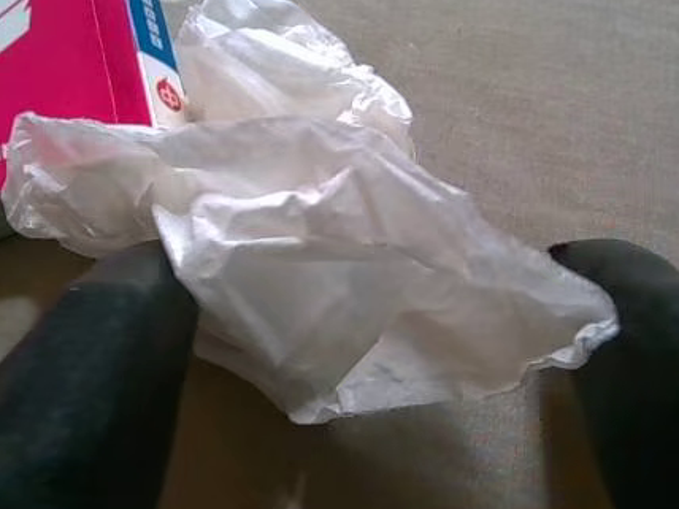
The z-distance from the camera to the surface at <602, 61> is 11.9 centimeters.
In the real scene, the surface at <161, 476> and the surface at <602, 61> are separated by 10.4 centimeters, point to point.
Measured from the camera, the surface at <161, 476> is 8.2 centimeters away.
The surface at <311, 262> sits 8.2 centimeters from the camera.
